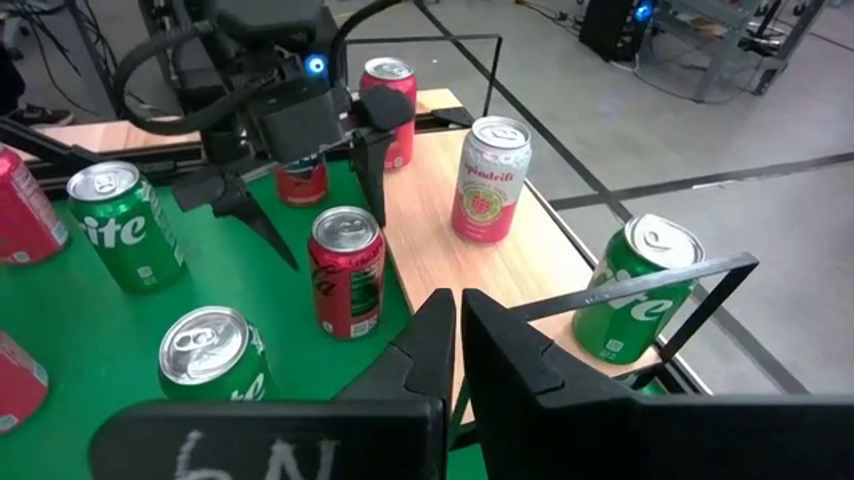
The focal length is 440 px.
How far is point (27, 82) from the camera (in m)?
2.075
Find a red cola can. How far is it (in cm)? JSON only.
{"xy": [34, 234], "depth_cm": 43.4}
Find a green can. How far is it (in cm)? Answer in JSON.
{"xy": [116, 208], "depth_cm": 36.9}
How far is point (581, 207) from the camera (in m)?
1.933
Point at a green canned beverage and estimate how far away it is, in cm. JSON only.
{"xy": [215, 368], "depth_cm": 26.1}
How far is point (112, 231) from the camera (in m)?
0.376
